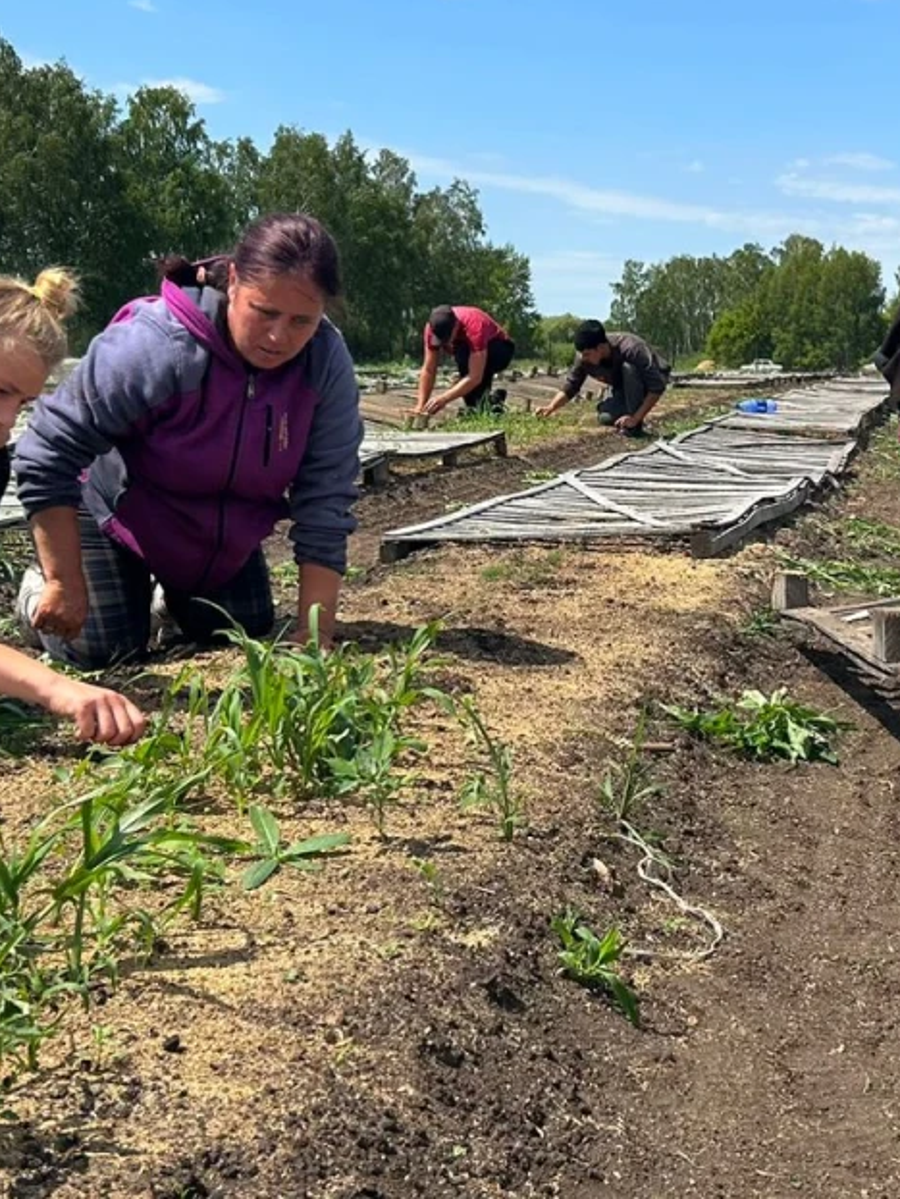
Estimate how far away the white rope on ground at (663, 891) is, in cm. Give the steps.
Endpoints: (615, 823), (720, 946)
Actual size ≈ 36.1 cm
Size in pixels = √((720 − 615)² + (946 − 823)²) = 162 px
Focal length ≈ 1460 px
Distance from the camera = focal length × actual size ÷ size in pixels = 1460 × 36.1 ÷ 162 = 325.3 cm
